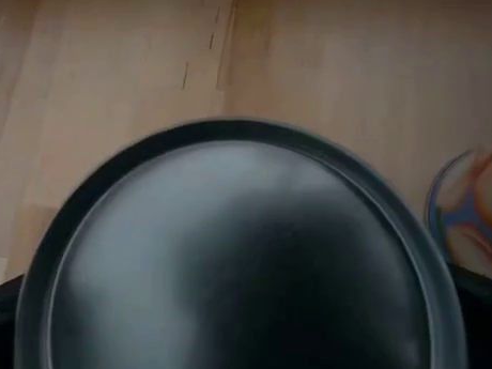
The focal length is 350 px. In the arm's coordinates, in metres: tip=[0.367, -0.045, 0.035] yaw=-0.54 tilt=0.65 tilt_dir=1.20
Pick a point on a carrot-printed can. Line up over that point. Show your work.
Carrot-printed can: at (491, 216)
Where the gripper would land: (251, 254)
Gap right in the image ≈ 0.073 m
Gap up in the image ≈ 0.010 m
Image right, in the arm's axes = (cos(yaw), sin(yaw)) = (cos(-0.54), sin(-0.54)) = (0.858, -0.514)
Image up, in the arm's axes = (-sin(yaw), cos(yaw)) = (0.514, 0.858)
Move = gap right × image right + gap up × image up = 0.073 × (0.858, -0.514) + 0.010 × (0.514, 0.858) = (0.068, -0.029) m
Target = tip + move = (0.367, -0.045) + (0.068, -0.029) = (0.435, -0.074) m
Distance to move = √(0.068² + (-0.029)²) = 0.074 m
Lined up before the move (within 0.02 m)? 0.074 ≥ 0.02, so no
